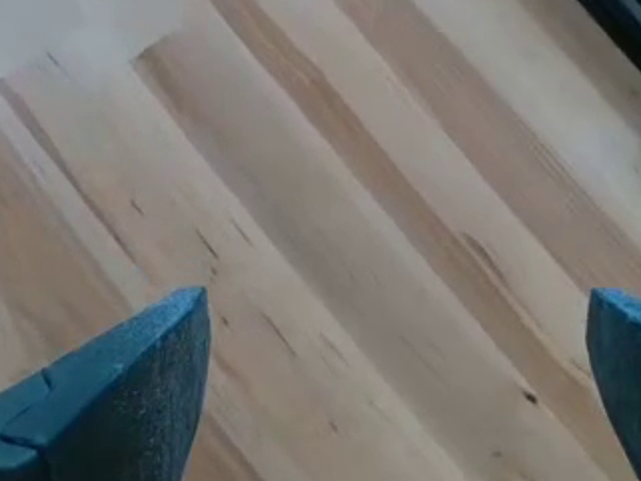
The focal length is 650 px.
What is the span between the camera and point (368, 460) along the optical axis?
0.251 metres

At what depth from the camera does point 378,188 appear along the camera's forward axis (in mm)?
269

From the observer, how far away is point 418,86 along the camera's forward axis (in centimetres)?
27.8

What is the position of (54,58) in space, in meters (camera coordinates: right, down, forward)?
(-0.106, -0.073, 0.259)

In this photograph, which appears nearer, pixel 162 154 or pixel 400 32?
pixel 162 154

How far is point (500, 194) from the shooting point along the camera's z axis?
0.903 ft

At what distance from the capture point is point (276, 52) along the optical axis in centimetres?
27.2

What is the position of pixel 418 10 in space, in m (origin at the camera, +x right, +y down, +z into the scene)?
(0.044, -0.103, 0.284)

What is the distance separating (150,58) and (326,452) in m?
0.171

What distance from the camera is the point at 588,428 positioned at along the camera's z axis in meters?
0.264

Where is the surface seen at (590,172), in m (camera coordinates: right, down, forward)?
(0.120, -0.030, 0.282)

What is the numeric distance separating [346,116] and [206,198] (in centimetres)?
6.8

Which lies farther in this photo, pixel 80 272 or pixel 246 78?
pixel 246 78

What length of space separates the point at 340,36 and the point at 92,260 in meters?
0.138

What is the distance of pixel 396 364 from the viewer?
10.16 inches

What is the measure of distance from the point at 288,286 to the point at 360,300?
2.9 centimetres

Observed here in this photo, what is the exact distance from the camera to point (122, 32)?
0.869 feet

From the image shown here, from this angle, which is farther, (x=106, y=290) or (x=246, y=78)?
(x=246, y=78)

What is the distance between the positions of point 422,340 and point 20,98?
18.5cm

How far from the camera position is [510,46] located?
0.287 meters

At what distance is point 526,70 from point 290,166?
0.384 feet
